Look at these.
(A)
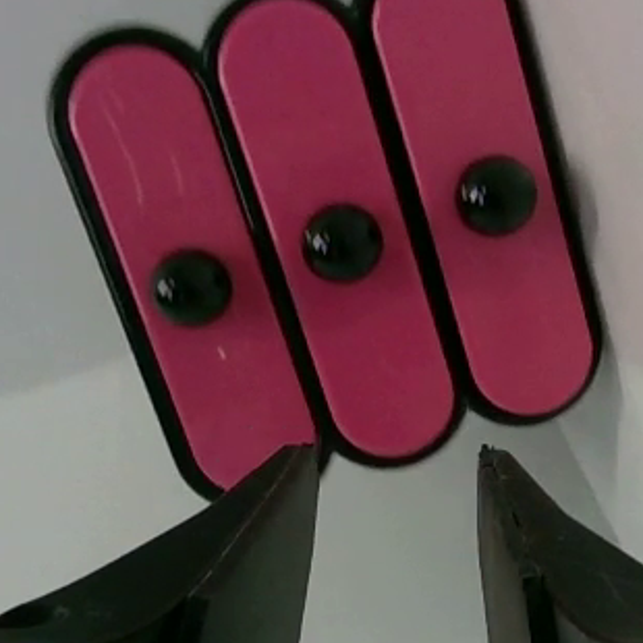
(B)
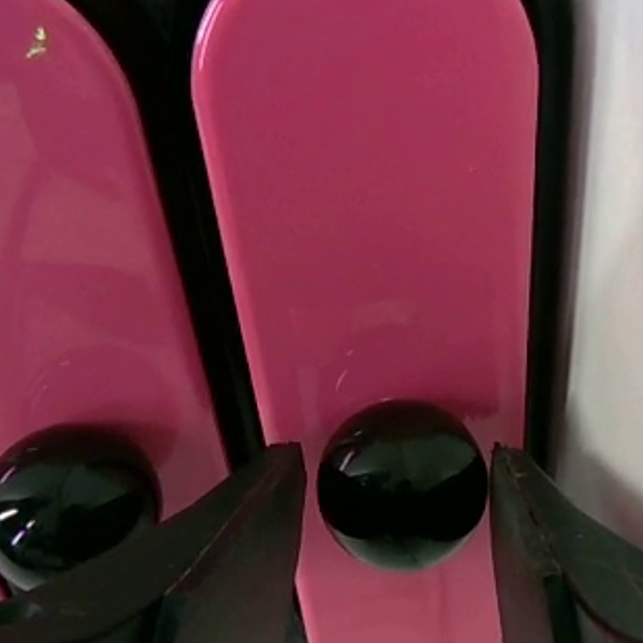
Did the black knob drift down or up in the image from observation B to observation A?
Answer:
up
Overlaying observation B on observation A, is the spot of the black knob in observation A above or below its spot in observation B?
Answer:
above
